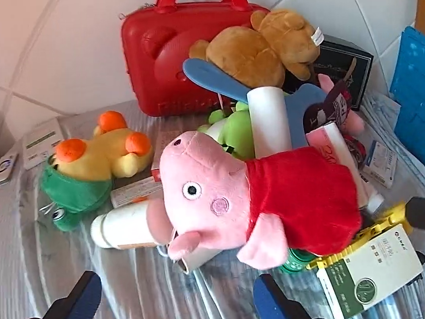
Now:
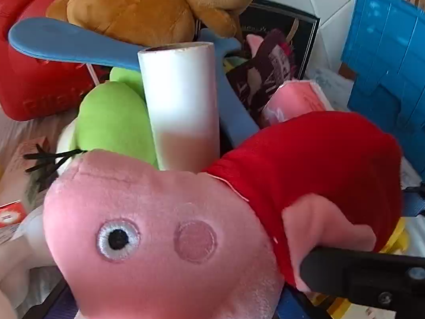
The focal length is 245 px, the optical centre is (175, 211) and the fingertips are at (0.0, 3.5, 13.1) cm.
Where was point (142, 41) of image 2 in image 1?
[255, 84]
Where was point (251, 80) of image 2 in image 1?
[319, 117]
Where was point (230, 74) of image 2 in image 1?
[306, 112]
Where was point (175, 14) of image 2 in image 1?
[273, 67]
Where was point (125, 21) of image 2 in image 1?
[245, 71]
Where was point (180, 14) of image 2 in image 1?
[276, 67]
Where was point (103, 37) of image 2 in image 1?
[232, 79]
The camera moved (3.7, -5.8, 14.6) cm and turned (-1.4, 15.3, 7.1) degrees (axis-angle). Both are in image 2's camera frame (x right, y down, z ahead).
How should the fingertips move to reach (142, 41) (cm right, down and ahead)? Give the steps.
Same point in image 1: (255, 84)
Lens distortion: large, but it has little effect on this depth
Corrected for the turn = (255, 84) rotated by (1.4, -15.3, -7.1) degrees = (172, 77)
Shift in y = 77 − 41 = 36 px
Pixels from centre = 77 − 211 = -134 px
Depth = (focal length × move down − pixels from centre × move ahead) ÷ shift = (245 × (-5.8) − (-134) × 14.6) ÷ 36 = (-1421 − (-1956.4)) ÷ 36 = 535.4 ÷ 36 = 14.9 cm
Right of the camera ≈ -2.4 cm
Down from the camera ≈ -12.7 cm
From the fingertips = (right, down, depth) − fingertips = (-2.4, -12.7, 14.9) − (0.0, 3.5, 13.1) = (-2.4, -16.2, 1.8) cm
Would closing now pinch that exact spot? no
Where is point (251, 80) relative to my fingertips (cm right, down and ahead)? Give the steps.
Same point in image 1: (319, 117)
Lens distortion: too large to triangulate
Depth by eye ≈ 19.3 cm
Right of the camera ≈ 7.0 cm
Down from the camera ≈ -12.0 cm
From the fingertips = (right, down, depth) − fingertips = (7.0, -12.0, 19.3) − (0.0, 3.5, 13.1) = (7.0, -15.5, 6.2) cm
Would closing now pinch that exact spot? no
